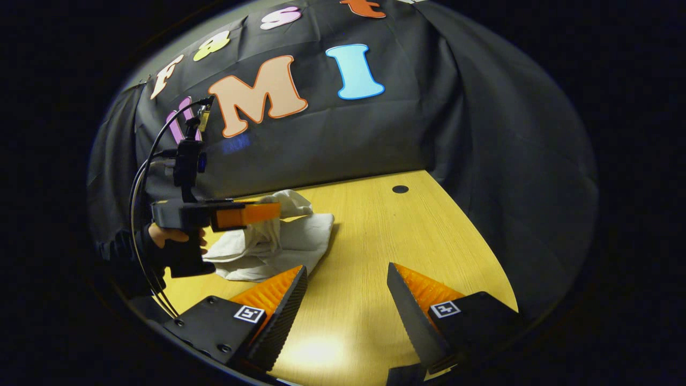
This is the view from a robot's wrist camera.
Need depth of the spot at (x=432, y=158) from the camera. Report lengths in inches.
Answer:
24.9 in
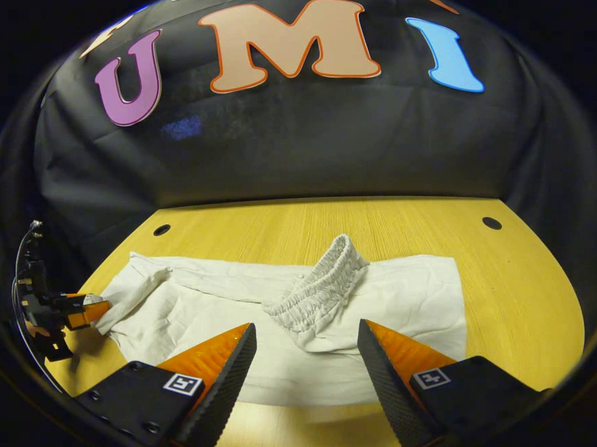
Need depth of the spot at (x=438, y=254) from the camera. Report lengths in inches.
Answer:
13.2 in
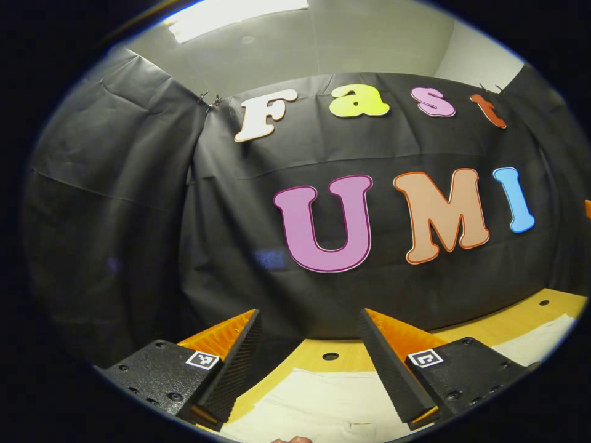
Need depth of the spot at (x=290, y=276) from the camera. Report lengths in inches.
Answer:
22.7 in
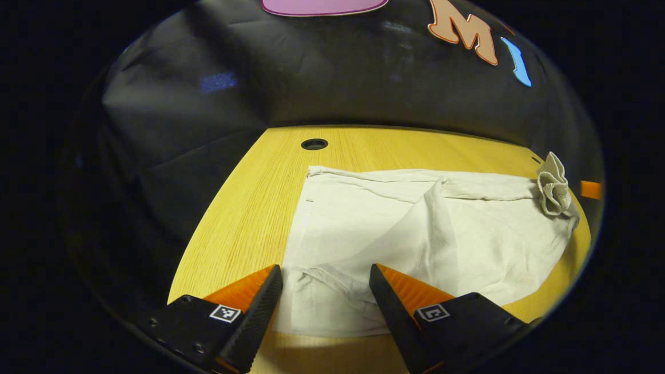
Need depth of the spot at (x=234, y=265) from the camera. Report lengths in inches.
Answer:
5.7 in
